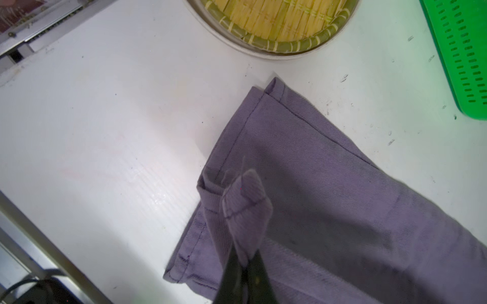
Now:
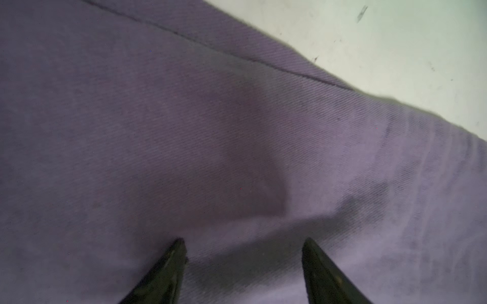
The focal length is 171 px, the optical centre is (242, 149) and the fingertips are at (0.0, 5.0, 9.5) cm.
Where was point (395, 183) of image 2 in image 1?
[397, 234]
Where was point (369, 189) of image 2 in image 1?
[381, 230]
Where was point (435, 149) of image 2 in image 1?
[431, 225]
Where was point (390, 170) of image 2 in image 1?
[396, 225]
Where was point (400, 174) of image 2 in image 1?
[402, 230]
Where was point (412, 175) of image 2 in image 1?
[410, 233]
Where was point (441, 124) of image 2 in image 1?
[436, 210]
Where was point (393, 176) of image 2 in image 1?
[397, 229]
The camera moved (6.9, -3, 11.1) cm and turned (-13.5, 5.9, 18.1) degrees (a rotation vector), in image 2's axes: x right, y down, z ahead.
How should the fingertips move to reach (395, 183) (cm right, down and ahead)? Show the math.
In image 1: (397, 234)
Lens distortion: small, but non-square pixels can throw off triangulation
Estimated depth ≈ 12.4 cm
Right of the camera = (x − centre x) × depth / focal length = (395 − 242) × 12.4 / 171 = 11.1 cm
Down from the camera = (y − centre y) × depth / focal length = (183 − 149) × 12.4 / 171 = 2.5 cm
From the fingertips = (right, down, depth) − fingertips = (11.1, 2.5, 12.4) − (0.0, 5.0, 9.5) = (11.1, -2.5, 2.9) cm
Between the fingers? no
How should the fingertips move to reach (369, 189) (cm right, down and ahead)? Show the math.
In image 1: (381, 230)
Lens distortion: small, but non-square pixels can throw off triangulation
Estimated depth ≈ 12.1 cm
Right of the camera ≈ 9.1 cm
Down from the camera ≈ 2.7 cm
From the fingertips = (right, down, depth) − fingertips = (9.1, 2.7, 12.1) − (0.0, 5.0, 9.5) = (9.1, -2.3, 2.6) cm
Between the fingers? no
